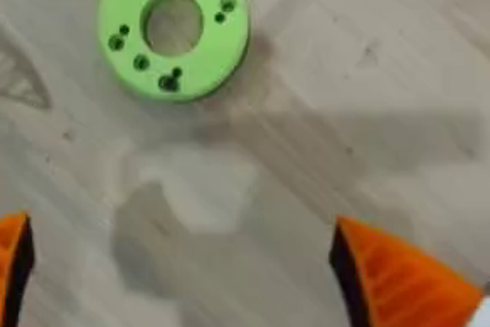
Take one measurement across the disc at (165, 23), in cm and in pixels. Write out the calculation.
Real size: about 8.7 cm
Edges: (100, 23), (248, 23)
Apparent size = 248 - 100 = 148 px
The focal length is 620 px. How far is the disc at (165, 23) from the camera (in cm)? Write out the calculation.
Depth = focal length * real size / apparent size = 620 * 8.7 / 148 = 36.4 cm
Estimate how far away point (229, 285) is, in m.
0.40
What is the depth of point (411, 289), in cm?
14.1
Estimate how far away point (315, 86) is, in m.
0.38
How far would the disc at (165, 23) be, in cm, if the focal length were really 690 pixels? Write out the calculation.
Depth = focal length * real size / apparent size = 690 * 8.7 / 148 = 40.6 cm
